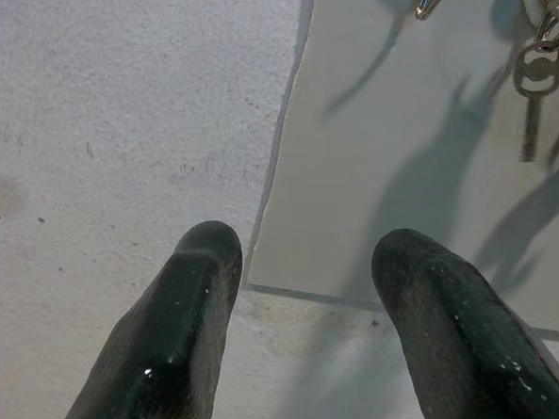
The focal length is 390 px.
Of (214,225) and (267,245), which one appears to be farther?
(267,245)

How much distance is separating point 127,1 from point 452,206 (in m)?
0.204

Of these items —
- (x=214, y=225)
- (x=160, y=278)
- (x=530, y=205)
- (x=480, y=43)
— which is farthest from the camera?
(x=530, y=205)

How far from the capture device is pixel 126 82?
194 millimetres

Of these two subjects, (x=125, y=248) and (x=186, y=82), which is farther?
(x=125, y=248)

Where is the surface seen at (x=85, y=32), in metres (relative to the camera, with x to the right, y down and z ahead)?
(-0.094, -0.086, 0.184)

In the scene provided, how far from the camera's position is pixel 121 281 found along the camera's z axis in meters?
0.242

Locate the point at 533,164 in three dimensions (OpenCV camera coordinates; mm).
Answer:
(144, -26, 216)

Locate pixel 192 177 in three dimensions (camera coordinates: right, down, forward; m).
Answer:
(-0.049, -0.018, 0.216)

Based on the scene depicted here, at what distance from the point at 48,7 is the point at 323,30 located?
13.1cm

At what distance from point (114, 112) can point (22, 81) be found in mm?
47

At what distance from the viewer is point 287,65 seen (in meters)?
0.194

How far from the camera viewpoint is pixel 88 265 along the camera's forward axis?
0.237m

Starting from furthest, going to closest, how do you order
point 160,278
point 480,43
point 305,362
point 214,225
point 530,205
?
point 305,362 > point 530,205 > point 480,43 > point 214,225 > point 160,278

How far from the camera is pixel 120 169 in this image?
0.700ft

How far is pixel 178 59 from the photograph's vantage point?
19.1cm

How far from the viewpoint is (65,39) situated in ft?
0.607

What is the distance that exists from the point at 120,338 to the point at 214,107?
15.8 centimetres

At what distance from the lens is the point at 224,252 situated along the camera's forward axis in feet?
0.287

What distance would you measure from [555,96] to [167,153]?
0.211 m

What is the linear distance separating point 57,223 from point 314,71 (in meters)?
0.172

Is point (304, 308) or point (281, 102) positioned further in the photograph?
point (304, 308)

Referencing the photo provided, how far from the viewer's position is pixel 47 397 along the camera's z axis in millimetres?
281
